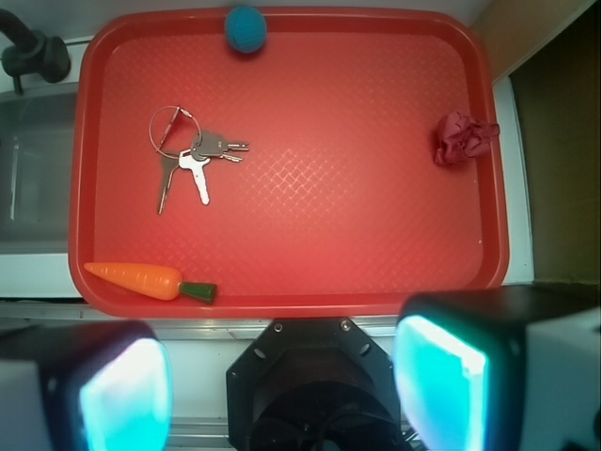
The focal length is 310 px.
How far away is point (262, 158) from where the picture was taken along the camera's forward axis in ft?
0.991

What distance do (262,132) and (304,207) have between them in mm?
84

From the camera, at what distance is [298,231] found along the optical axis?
0.297 meters

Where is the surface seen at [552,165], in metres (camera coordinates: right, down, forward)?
(0.258, -0.062, 0.278)

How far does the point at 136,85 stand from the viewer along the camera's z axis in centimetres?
30.5

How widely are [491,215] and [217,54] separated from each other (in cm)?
31.5

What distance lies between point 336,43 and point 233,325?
0.303m

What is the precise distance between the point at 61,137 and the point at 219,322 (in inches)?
9.69

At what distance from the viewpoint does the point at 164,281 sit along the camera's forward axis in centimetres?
27.2

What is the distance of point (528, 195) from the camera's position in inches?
12.15

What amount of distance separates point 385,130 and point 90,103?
294 mm

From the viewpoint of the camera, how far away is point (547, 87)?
0.276m

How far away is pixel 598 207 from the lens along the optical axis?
0.763 ft

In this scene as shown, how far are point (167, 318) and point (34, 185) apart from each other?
19.3 cm

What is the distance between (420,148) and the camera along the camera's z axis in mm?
307

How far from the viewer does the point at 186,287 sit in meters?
0.279

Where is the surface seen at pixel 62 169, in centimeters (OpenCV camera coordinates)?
(-22.4, -6.1, 29.8)

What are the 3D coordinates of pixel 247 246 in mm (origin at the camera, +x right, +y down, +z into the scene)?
(-36, 16, 295)
